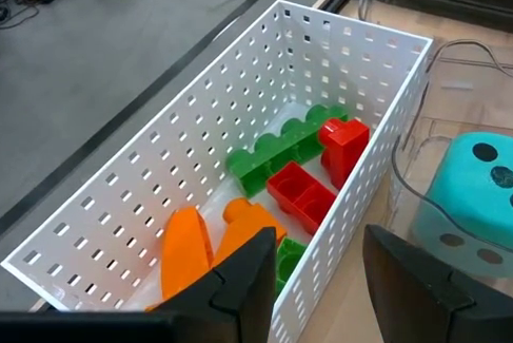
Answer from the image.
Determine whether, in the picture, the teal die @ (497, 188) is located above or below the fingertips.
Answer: above
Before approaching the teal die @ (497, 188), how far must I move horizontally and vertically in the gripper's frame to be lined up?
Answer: 127 mm to the right and 28 mm down
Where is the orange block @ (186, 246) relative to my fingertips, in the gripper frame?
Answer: 93 mm to the left, 86 mm down and 139 mm forward
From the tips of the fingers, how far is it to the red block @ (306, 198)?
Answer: 172 mm
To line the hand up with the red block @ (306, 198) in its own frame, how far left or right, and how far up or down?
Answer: 1 mm to the right and 55 mm down
